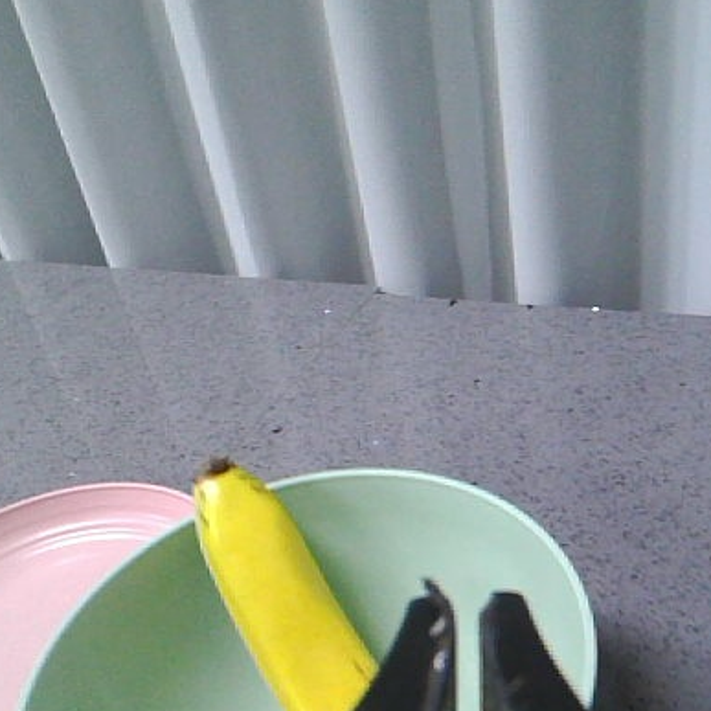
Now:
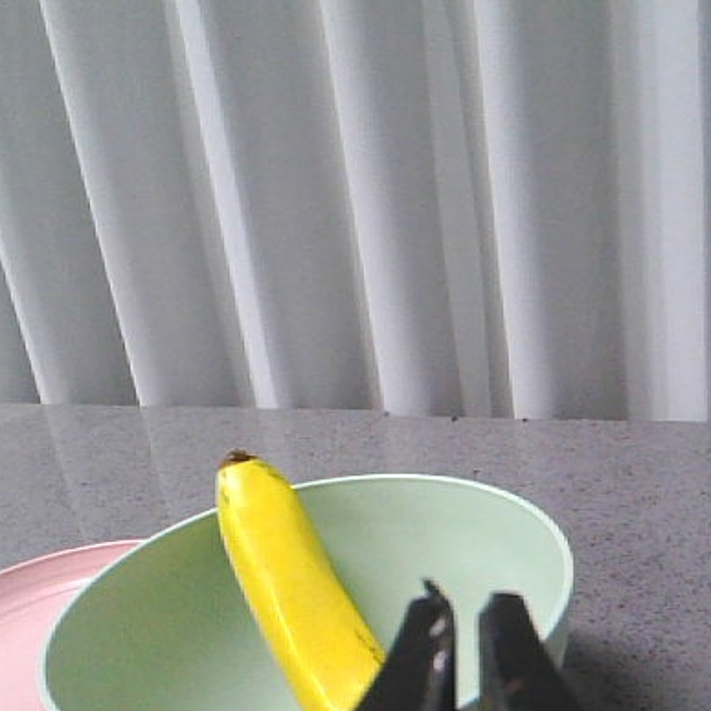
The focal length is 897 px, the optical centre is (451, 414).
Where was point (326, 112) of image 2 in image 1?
out of view
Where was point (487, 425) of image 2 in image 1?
[489, 313]
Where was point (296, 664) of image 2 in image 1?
[292, 704]
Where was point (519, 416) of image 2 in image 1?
[523, 300]
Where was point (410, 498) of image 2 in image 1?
[409, 497]
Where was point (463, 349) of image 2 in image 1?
[462, 225]
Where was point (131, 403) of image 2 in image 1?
[99, 262]
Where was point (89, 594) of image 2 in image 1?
[60, 644]
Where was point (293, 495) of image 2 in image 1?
[278, 503]
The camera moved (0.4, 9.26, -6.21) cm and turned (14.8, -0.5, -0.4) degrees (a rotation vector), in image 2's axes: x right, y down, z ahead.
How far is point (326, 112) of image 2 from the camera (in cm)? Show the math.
In image 1: out of view, so can't triangulate
Estimated depth ≈ 74.3 cm
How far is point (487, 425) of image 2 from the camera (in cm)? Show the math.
In image 1: (489, 313)
Lens distortion: small
Corrected for the turn = (489, 313) rotated by (-14.8, 0.5, 0.4) degrees = (497, 546)
Disparity in y = 546 − 425 = 121 px
Pixels from centre = 546 − 414 = 132 px
Depth = (focal length × move down − pixels from centre × move ahead) ÷ disparity = (897 × 9.26 − 132 × (-6.21)) ÷ 121 = (8306.22 − (-819.72)) ÷ 121 = 9125.94 ÷ 121 = 75.4 cm
